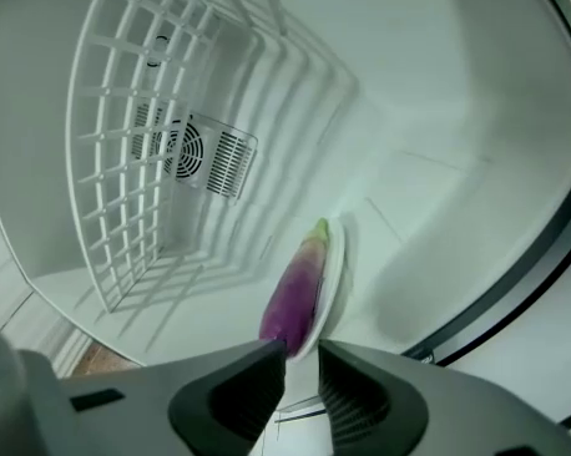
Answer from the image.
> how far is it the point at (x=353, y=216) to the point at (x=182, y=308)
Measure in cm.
27.2
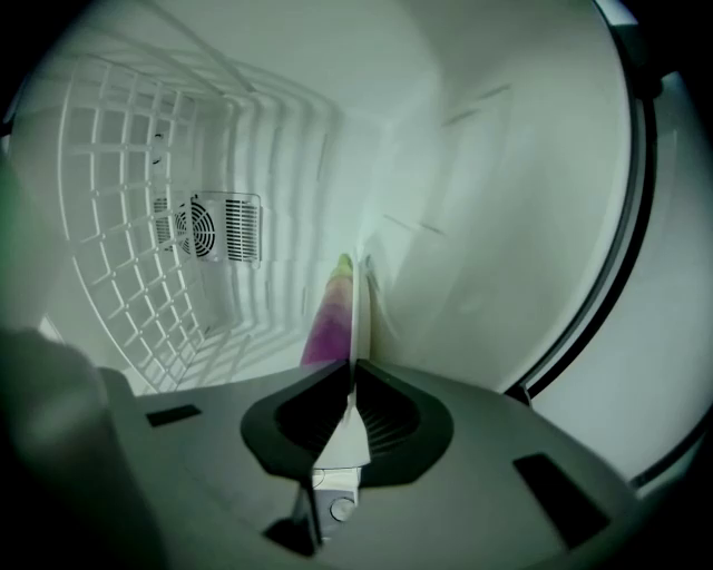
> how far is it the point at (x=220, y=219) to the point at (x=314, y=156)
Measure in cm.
15.3
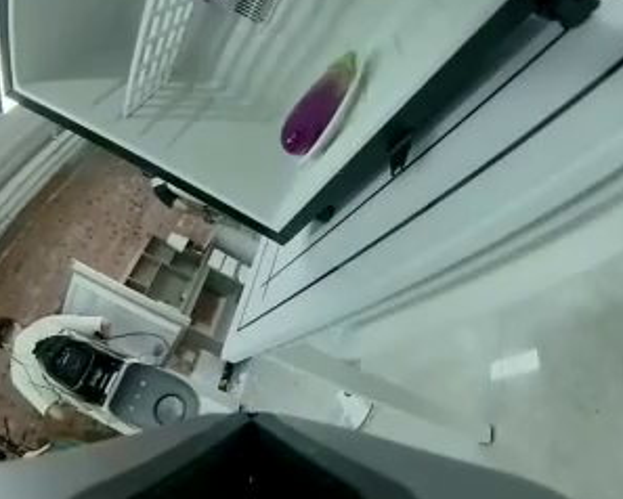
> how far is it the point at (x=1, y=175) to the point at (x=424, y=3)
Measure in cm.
336.4
